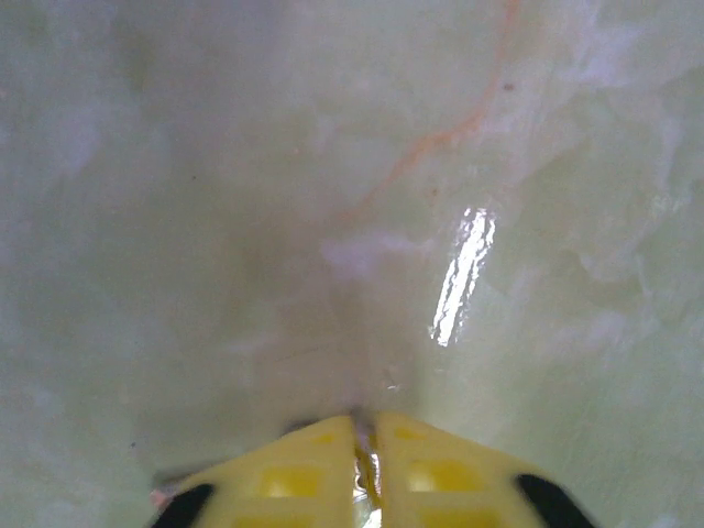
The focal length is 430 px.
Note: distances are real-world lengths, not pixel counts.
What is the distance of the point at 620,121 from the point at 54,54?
0.107 m

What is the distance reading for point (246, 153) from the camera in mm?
81

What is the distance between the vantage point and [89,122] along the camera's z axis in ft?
0.253

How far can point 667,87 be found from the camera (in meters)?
0.084

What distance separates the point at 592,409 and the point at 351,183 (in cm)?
7.8

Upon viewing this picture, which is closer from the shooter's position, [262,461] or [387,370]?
[262,461]

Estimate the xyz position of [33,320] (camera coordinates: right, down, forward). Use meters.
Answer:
(-0.064, 0.011, 0.085)

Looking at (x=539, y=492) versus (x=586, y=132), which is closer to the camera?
(x=539, y=492)

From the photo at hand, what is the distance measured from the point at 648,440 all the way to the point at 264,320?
98mm

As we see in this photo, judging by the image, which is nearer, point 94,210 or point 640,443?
point 94,210

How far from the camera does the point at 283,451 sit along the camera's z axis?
0.073 meters

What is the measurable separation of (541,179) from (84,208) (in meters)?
0.090

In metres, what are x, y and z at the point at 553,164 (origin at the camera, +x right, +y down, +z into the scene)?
(0.040, -0.020, 0.086)

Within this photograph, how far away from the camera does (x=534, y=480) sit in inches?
2.46

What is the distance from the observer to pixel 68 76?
0.075 m

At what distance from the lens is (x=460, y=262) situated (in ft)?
0.293

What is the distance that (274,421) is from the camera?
0.310 ft

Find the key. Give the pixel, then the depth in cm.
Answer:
[370,484], 9.6 cm
